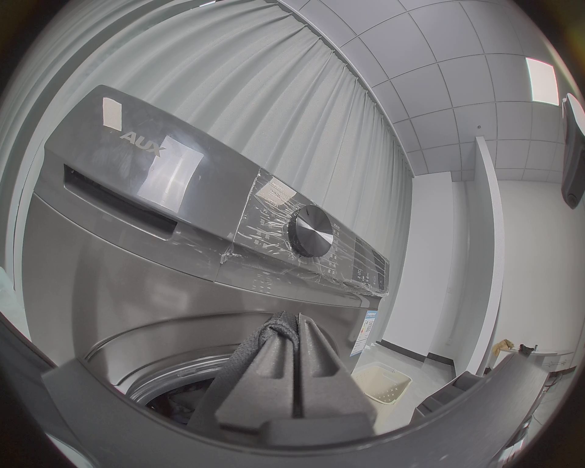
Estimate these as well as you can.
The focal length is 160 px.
Who is nearer to the camera, the cloth seen at (268, 333) or the spot at pixel (428, 234)? Return JSON.
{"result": "cloth seen at (268, 333)"}
Estimate the distance from the camera to the spot at pixel (336, 292). [centimeters] Return JSON.
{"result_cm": 22.2}
Tell me the distance from the viewpoint to the spot at pixel (276, 179). [centimeters] Return JSON.
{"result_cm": 16.9}
Can you estimate how far the spot at pixel (320, 274) is from the cloth seen at (268, 333)? [centimeters] Return JSON.
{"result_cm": 12.9}
From the camera's viewpoint, is the spot at pixel (299, 298) closer in than the spot at pixel (178, 200)? Return JSON.
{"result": false}
Along the viewing direction, how far away is the spot at pixel (320, 274)? [centimeters] Return JSON.
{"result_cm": 19.2}
